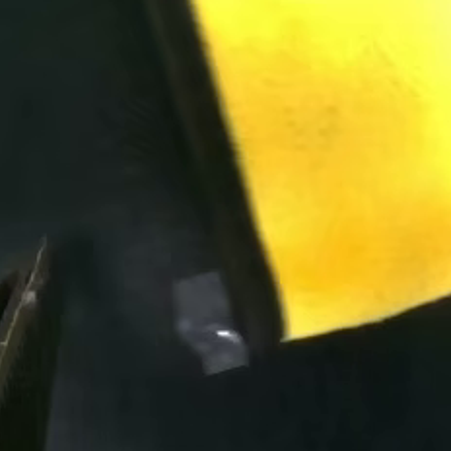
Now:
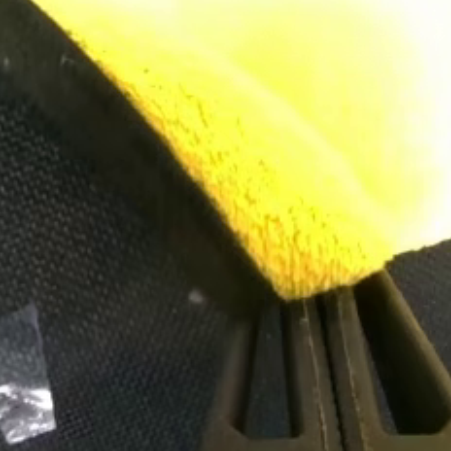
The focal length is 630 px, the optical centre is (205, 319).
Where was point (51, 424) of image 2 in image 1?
[243, 361]
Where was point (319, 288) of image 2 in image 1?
out of view
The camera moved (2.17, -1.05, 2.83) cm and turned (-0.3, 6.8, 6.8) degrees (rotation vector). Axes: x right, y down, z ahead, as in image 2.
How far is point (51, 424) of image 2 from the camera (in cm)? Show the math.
Match in image 1: (243, 361)
Lens distortion: small
Without the rotation = (243, 361) rotated by (0.3, -6.8, -6.8) degrees = (173, 357)
Shift in x = 173 - 51 = 122 px
Pixels from centre = 173 - 205 = -32 px
Depth = (focal length × move right - pixels from centre × move ahead) / shift = (630 × 2.17 - (-32) × 2.83) / 122 = (1367.1 - (-90.56)) / 122 = 1457.66 / 122 = 11.9 cm
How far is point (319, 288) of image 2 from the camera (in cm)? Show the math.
Match in image 1: out of view, so can't triangulate
Estimated depth ≈ 11.2 cm
